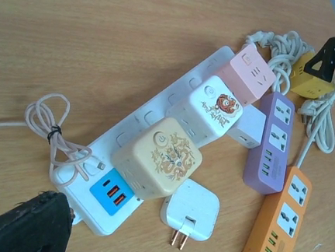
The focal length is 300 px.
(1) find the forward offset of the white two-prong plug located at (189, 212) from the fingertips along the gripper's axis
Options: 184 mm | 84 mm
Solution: 184 mm
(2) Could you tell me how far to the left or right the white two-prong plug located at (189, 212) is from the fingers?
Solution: 20 mm left
